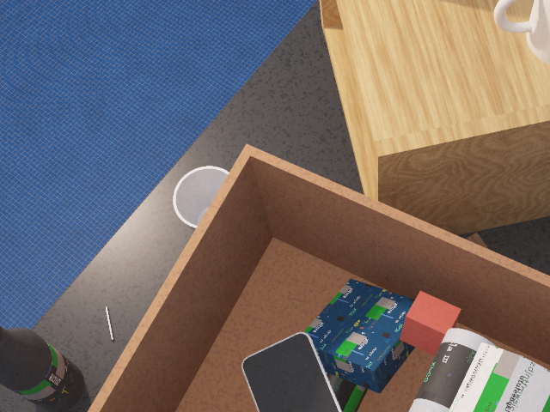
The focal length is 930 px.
**Question:** How far does the camera sit from the surface at x=242, y=385? [mm]
**Answer:** 1034 millimeters.

**Question:** Any idea how far the block near x=429, y=323 is from the box near x=363, y=335? [mm]
**Answer:** 77 millimeters.

**Question:** How distant is the surface at x=396, y=69 from the surface at x=143, y=167? [mm]
**Answer:** 1187 millimeters.

**Question:** Depth to the block near x=429, y=323, please. [mm]
**Answer:** 883 millimeters.

**Question:** What's the distance to the box near x=363, y=335 from the camera position? [mm]
**Answer:** 930 millimeters.

**Question:** Give me the range from the camera to the surface at x=492, y=242. [mm]
**Answer:** 1074 millimeters.

